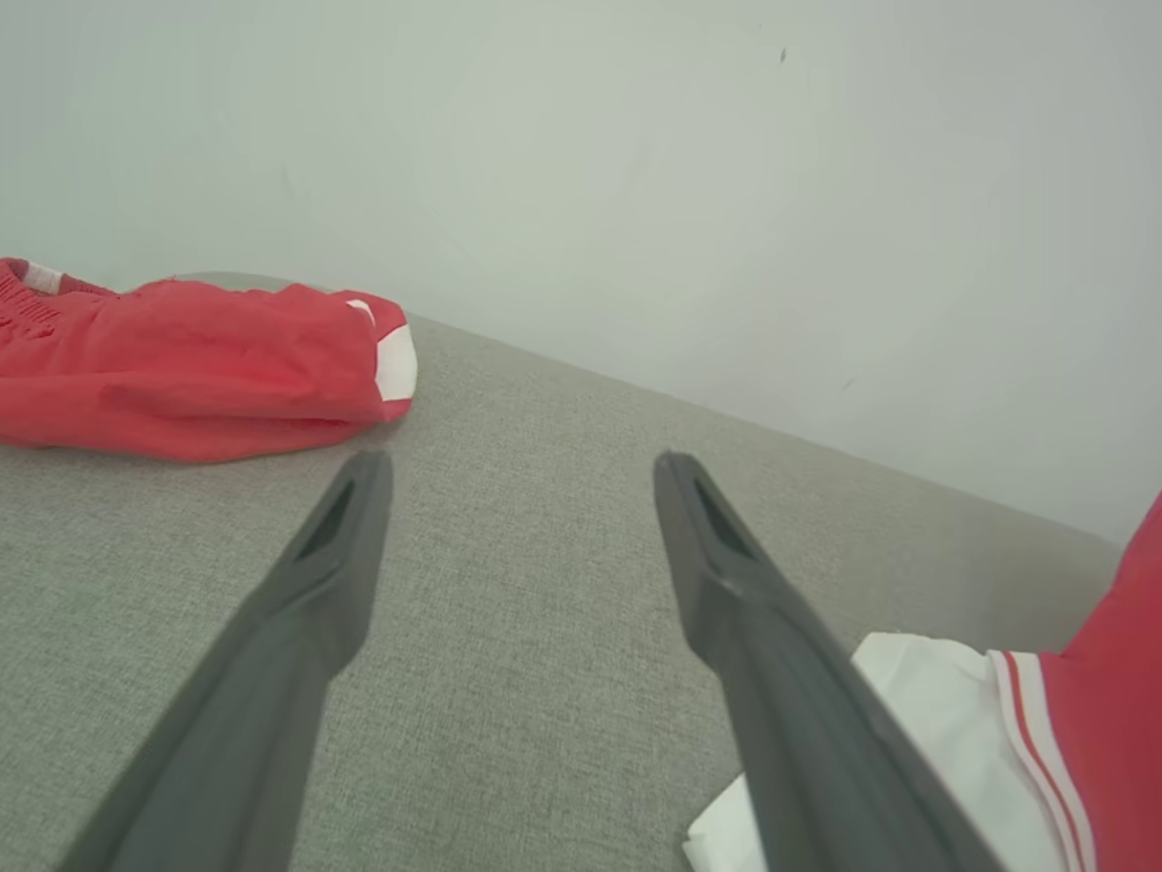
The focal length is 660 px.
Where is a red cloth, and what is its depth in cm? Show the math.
Location: (189, 371)
Endpoints: (143, 454), (159, 282)
Span in the image = √((159 − 143)² + (454 − 282)²) = 173 px
Physical span ≈ 7.7 cm
Distance = focal length × physical span / span in the image = 660 × 7.7 / 173 = 29.4 cm
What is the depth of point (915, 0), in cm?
50.0
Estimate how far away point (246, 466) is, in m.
0.29
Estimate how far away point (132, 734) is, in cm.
19.0
